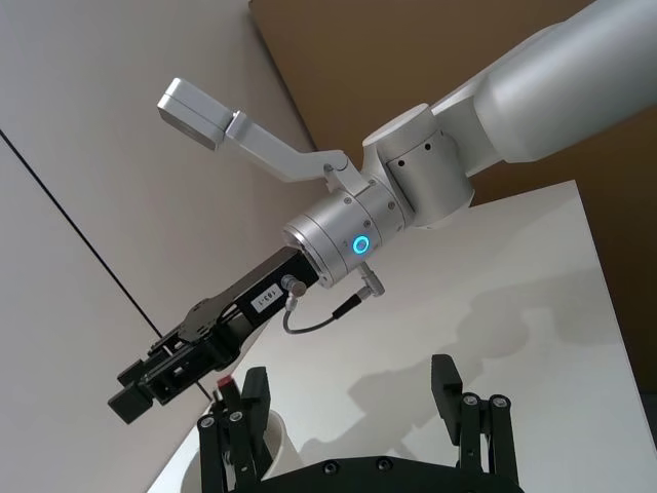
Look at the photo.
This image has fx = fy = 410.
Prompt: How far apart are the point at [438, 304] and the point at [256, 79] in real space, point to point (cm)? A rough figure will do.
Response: Approximately 57 cm

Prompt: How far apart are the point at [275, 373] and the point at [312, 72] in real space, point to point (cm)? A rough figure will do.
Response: Approximately 58 cm

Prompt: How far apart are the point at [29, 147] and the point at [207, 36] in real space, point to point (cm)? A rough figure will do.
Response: Approximately 40 cm

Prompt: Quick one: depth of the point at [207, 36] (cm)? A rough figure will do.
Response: Approximately 72 cm

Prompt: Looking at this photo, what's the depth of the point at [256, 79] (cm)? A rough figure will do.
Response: Approximately 82 cm

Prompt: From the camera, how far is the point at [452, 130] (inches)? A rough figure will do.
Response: Approximately 13 in

